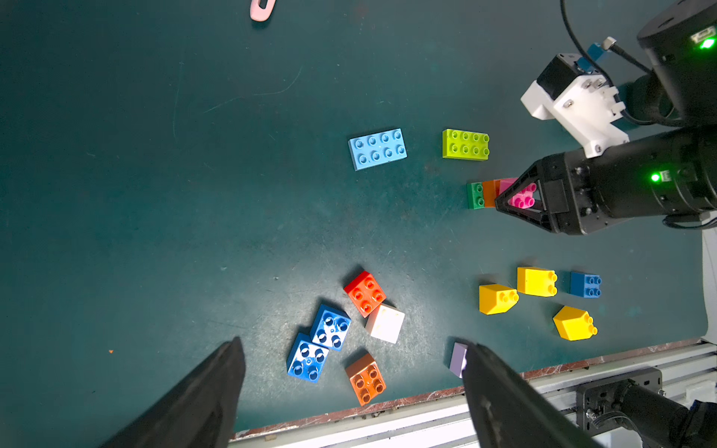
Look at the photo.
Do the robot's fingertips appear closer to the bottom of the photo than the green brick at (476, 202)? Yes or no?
yes
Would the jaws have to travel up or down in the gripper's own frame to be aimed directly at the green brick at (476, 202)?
down
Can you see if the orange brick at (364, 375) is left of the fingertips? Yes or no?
no
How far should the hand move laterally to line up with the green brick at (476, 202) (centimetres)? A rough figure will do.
right by 15 centimetres
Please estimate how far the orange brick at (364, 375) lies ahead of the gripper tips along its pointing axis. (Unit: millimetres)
104 millimetres
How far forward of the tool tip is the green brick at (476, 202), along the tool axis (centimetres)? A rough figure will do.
22 centimetres
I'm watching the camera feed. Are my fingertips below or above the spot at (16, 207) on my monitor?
below
